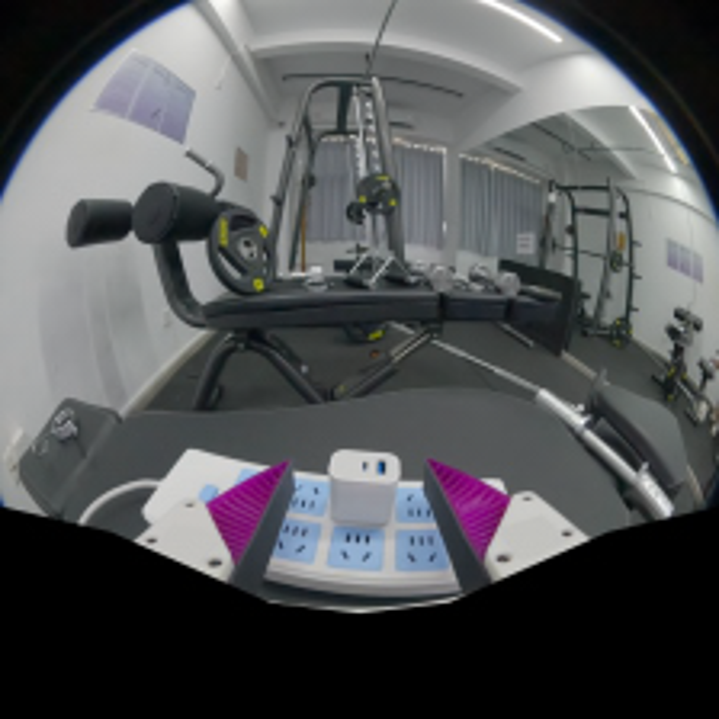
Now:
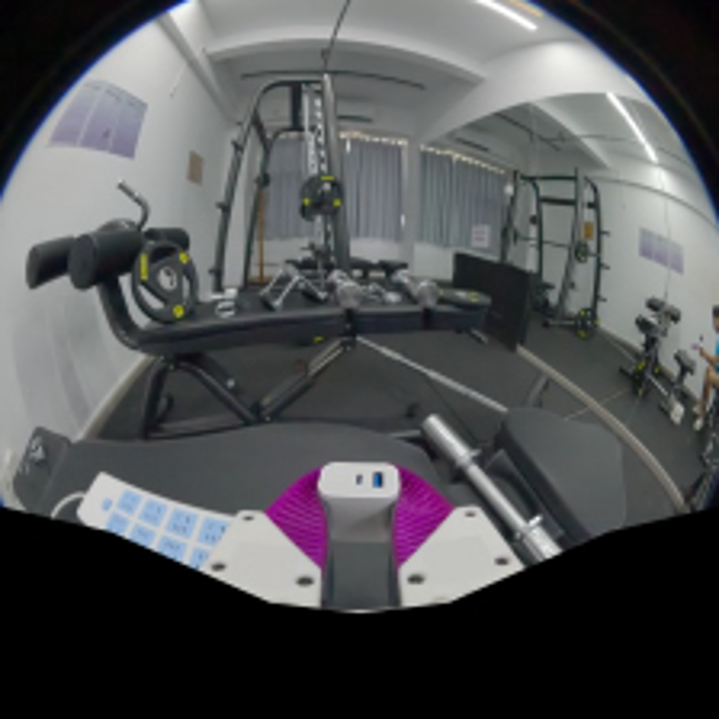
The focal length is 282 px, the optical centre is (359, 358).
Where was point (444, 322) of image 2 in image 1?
[523, 313]
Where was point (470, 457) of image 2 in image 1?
[582, 424]
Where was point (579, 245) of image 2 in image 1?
[614, 255]
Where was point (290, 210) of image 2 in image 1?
[333, 213]
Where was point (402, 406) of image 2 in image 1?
hidden
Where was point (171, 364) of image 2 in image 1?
[241, 343]
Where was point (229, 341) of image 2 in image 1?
[320, 317]
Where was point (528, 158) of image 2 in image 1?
[561, 168]
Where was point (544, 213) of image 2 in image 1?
[579, 223]
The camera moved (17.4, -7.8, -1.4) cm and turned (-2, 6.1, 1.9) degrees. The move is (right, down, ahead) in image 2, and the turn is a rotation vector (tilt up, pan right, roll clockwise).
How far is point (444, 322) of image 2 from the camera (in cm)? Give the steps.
In image 1: (523, 313)
Lens distortion: too large to triangulate
Depth ~ 84.7 cm
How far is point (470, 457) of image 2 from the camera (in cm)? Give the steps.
In image 1: (582, 424)
Lens distortion: too large to triangulate
Depth ~ 42.2 cm
